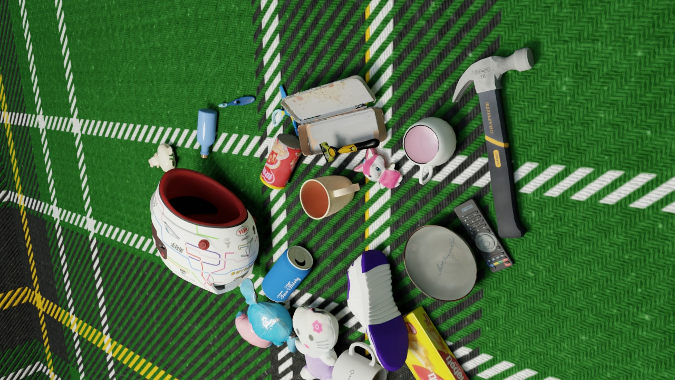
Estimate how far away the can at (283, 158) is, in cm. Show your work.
Opposite edges: (292, 135), (271, 188)
Physical size ≈ 13.5 cm
Size in the image = sqrt((292 - 271)^2 + (188 - 135)^2) = 57 px
Focal length ≈ 480 px
Depth = focal length * physical size / size in the image = 480 * 13.5 / 57 = 113.7 cm
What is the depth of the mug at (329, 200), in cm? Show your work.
Opposite edges: (300, 189), (359, 189)
Physical size ≈ 12.7 cm
Size in the image = 359 - 300 = 59 px
Depth = focal length * physical size / size in the image = 480 * 12.7 / 59 = 103.3 cm
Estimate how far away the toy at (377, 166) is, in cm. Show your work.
Opposite edges: (364, 157), (401, 180)
Physical size ≈ 8.9 cm
Size in the image = sqrt((401 - 364)^2 + (180 - 157)^2) = 44 px
Depth = focal length * physical size / size in the image = 480 * 8.9 / 44 = 97.1 cm
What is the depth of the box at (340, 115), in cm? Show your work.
Opposite edges: (297, 135), (381, 109)
Physical size ≈ 18.5 cm
Size in the image = sqrt((381 - 297)^2 + (135 - 109)^2) = 88 px
Depth = focal length * physical size / size in the image = 480 * 18.5 / 88 = 100.9 cm
